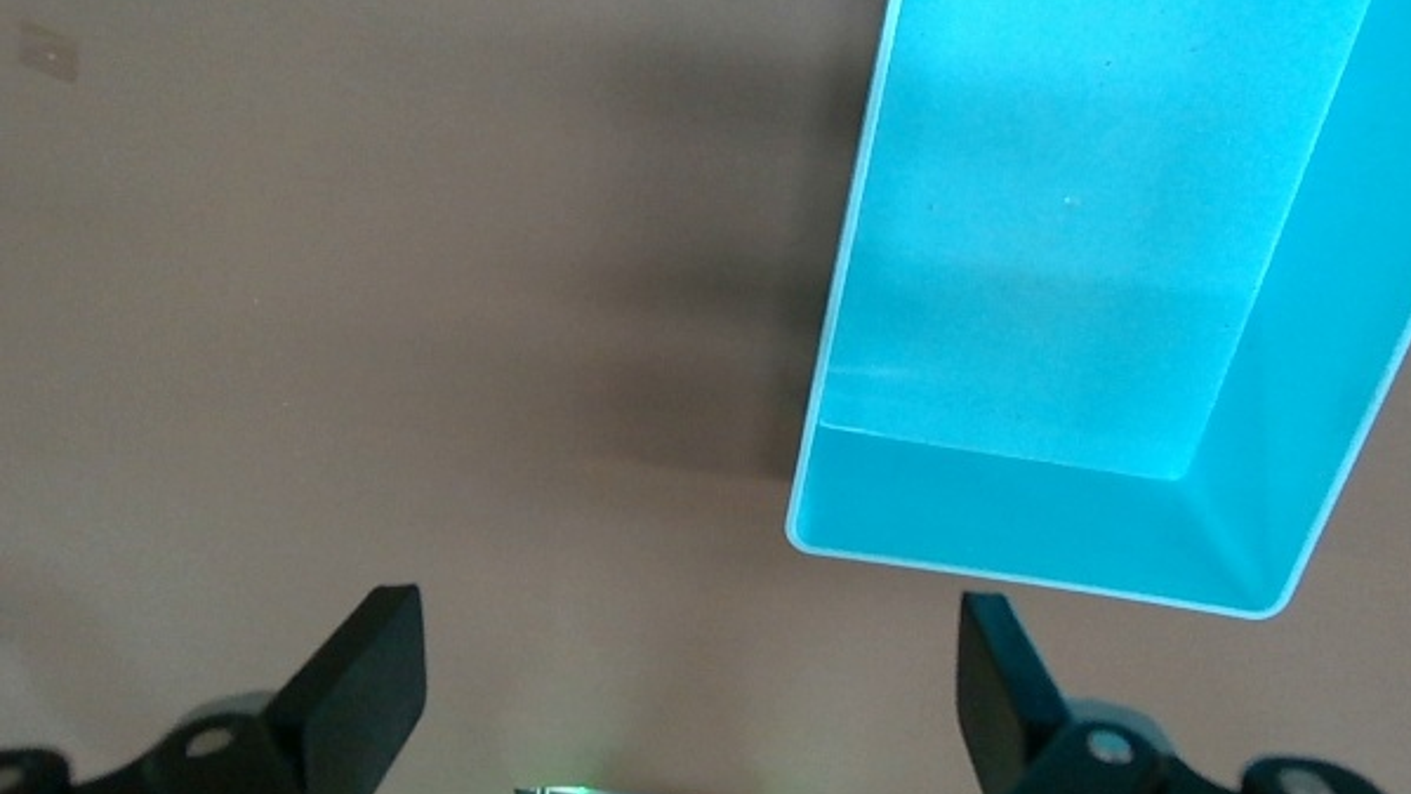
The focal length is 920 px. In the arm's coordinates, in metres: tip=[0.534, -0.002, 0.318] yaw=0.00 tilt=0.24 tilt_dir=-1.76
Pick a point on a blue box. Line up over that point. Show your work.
Blue box: pixel (1186, 126)
Where the gripper would land: (760, 185)
Offset right in the image: about 0.212 m
Offset up in the image: about 0.031 m
Image right, in the arm's axes = (cos(yaw), sin(yaw)) = (cos(0.00), sin(0.00)) = (1.000, 0.000)
Image up, in the arm's axes = (-sin(yaw), cos(yaw)) = (0.000, 1.000)
Move = offset right * image right + offset up * image up = 0.212 * (1.000, 0.000) + 0.031 * (0.000, 1.000) = (0.212, 0.031) m
Target = tip + move = (0.534, -0.002) + (0.212, 0.031) = (0.746, 0.029) m
Length of the move = sqrt(0.212^2 + 0.031^2) = 0.214 m
Lined up before moving (within 0.02 m)? 0.214 >= 0.02, so no
